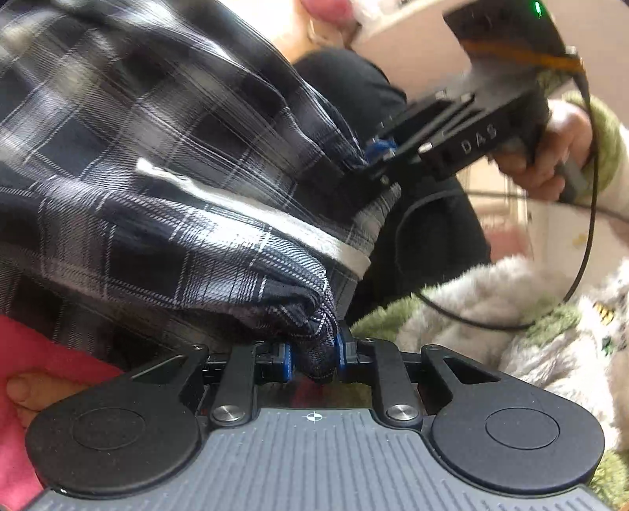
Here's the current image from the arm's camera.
- Could you estimate how far the surface at (276,22) is from the camera?
- around 82.9 cm
- Which one is farther, camera-wise: the surface at (194,361) or the surface at (282,40)?
- the surface at (282,40)
- How far from the camera would you say the surface at (541,168) is?
- around 14.7 cm
- Can you tell how far the surface at (492,103) is from the camera?
- around 10.8 cm
- Find which of the surface at (434,445) and the surface at (130,225) lies farther from the camera.
- the surface at (130,225)
